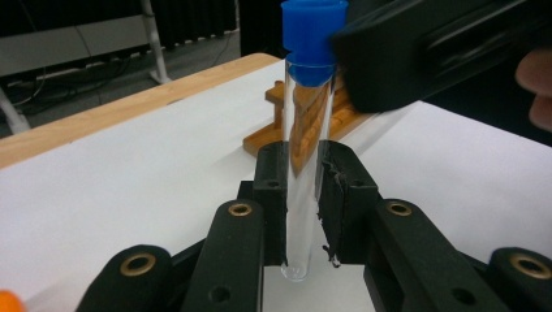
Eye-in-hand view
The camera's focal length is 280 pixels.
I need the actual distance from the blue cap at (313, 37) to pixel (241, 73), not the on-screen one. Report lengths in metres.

0.486

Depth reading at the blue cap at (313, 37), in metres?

0.062

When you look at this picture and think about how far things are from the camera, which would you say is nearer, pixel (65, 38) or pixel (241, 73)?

pixel (241, 73)

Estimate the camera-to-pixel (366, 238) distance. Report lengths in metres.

0.078

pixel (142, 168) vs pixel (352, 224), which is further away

pixel (142, 168)

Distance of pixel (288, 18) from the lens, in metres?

0.062

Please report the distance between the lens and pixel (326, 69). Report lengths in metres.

0.067

